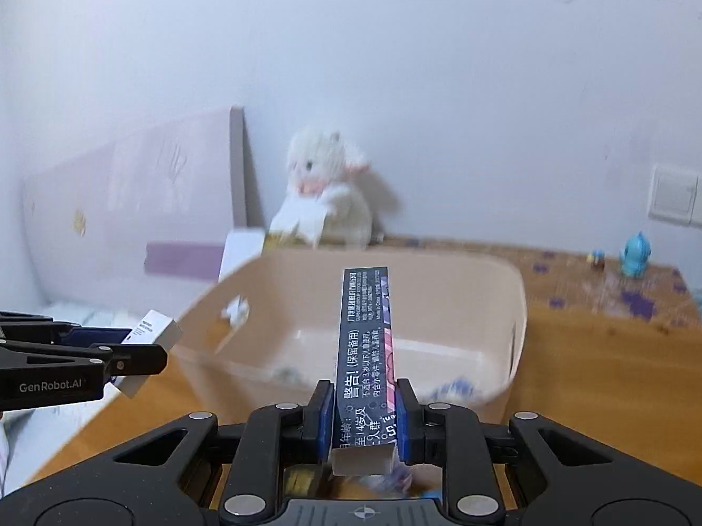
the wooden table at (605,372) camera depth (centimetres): 36.7
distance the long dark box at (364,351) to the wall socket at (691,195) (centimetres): 64.7
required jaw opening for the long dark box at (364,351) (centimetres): 2.0
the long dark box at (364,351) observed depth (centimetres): 14.4
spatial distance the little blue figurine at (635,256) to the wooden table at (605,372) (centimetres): 25.6
